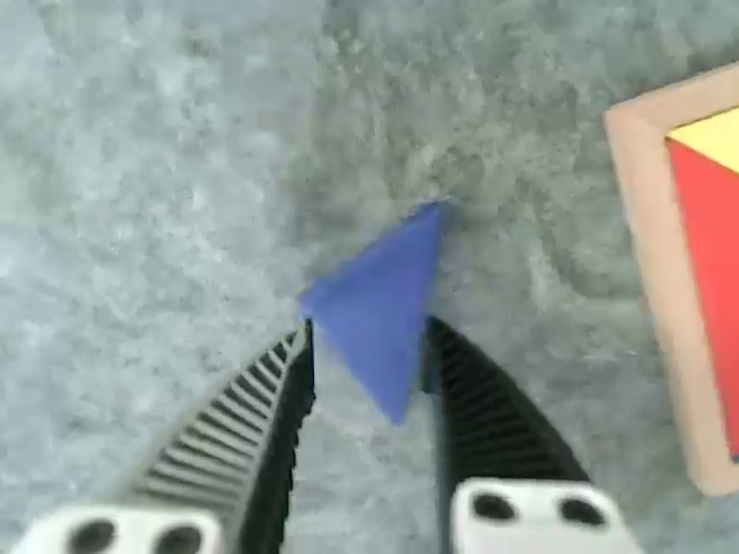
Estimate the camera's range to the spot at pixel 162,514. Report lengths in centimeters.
7.1cm

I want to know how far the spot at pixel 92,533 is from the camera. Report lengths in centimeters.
7.0cm

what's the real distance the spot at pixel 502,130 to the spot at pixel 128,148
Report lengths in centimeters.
9.1cm

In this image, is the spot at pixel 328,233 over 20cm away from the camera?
no

